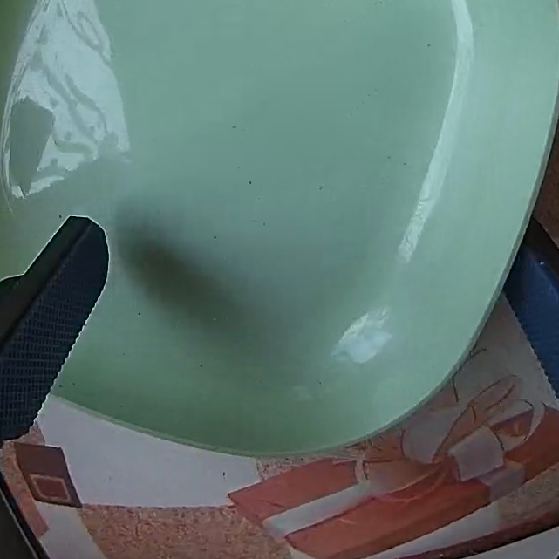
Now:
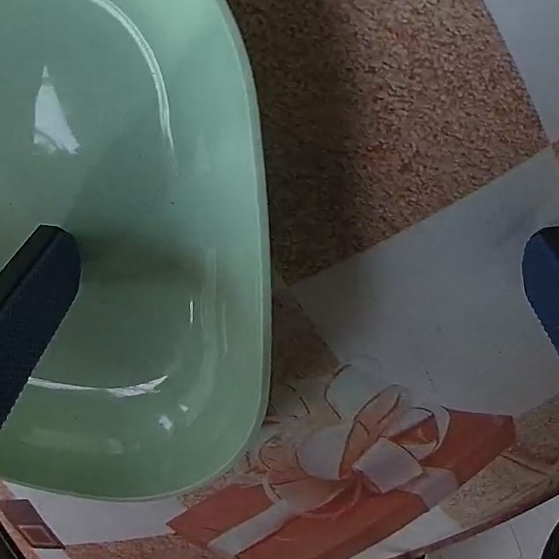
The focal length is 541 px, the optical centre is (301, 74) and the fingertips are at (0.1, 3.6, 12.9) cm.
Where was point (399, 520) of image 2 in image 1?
[461, 511]
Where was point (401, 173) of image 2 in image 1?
out of view
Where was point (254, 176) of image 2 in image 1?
[540, 156]
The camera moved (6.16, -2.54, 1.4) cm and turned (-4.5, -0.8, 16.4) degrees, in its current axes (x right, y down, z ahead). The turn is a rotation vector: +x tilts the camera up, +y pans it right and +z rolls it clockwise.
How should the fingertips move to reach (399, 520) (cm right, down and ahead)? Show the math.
Match in image 1: (461, 511)
Lens distortion: too large to triangulate
Depth by eye ≈ 13.3 cm
Right of the camera ≈ 3.3 cm
Down from the camera ≈ 14.9 cm
From the fingertips = (right, down, depth) − fingertips = (3.3, 14.9, 13.3) − (0.1, 3.6, 12.9) = (3.2, 11.3, 0.4) cm
Between the fingers? no
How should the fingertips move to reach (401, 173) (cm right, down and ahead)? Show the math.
Match in image 1: out of view, so can't triangulate
Depth by eye ≈ 12.0 cm
Right of the camera = (x − centre x) × depth / focal length = (401 − 301) × 12.0 / 541 = 2.2 cm
Down from the camera = (y − centre y) × depth / focal length = (173 − 74) × 12.0 / 541 = 2.2 cm
From the fingertips = (right, down, depth) − fingertips = (2.2, 2.2, 12.0) − (0.1, 3.6, 12.9) = (2.1, -1.4, -0.9) cm
Between the fingers? maybe
